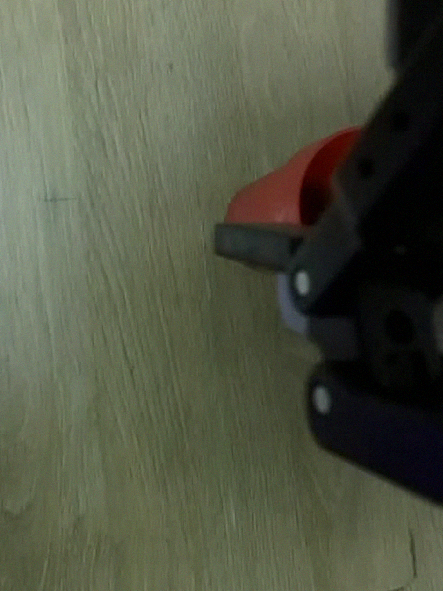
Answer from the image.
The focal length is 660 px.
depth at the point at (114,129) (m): 0.354
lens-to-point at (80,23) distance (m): 0.346
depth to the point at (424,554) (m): 0.423
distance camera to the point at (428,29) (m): 0.075
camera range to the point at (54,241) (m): 0.345
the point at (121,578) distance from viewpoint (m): 0.363
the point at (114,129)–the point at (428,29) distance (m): 0.297
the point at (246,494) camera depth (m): 0.385
